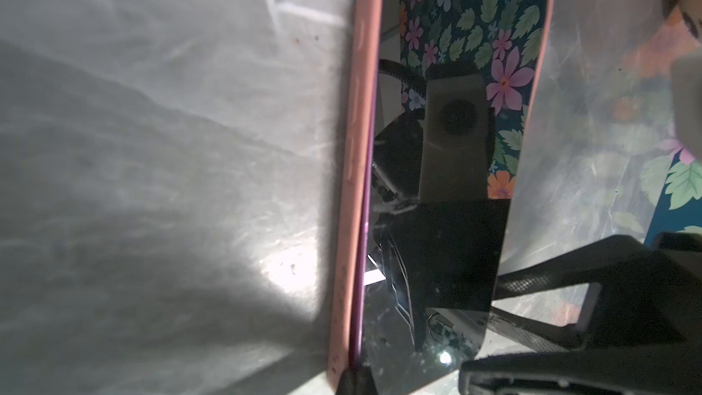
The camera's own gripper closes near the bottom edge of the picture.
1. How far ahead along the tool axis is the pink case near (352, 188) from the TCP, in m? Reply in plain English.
The along-axis distance from the fingertips to the pink case near (352, 188) works out to 0.015 meters.
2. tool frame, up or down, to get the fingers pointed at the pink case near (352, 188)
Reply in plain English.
In the gripper's frame, pointing straight at the pink case near (352, 188) requires the gripper to move up.
